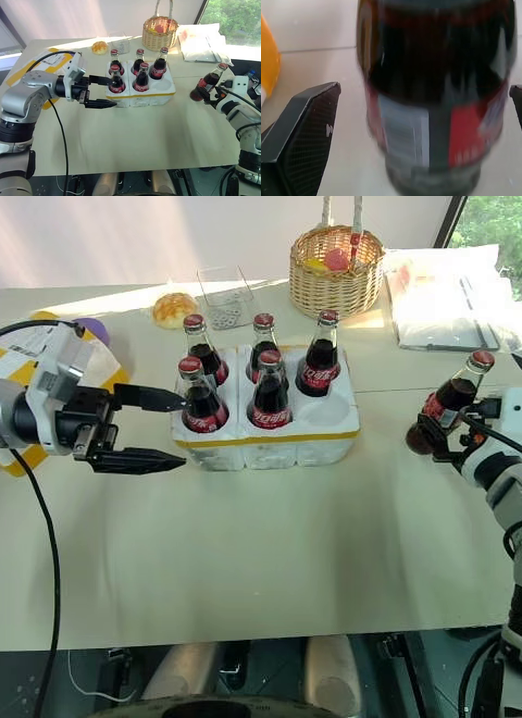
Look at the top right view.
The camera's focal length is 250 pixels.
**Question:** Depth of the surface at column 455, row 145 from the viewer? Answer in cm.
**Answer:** 9.1 centimeters

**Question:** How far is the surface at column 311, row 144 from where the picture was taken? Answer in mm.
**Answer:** 73 millimeters

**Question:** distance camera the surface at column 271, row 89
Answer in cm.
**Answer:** 21.3 centimeters

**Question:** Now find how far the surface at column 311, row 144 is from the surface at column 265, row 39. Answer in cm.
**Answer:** 17.1 centimeters

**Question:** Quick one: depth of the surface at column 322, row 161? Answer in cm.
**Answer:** 8.3 centimeters

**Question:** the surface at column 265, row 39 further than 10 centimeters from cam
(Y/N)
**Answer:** Y

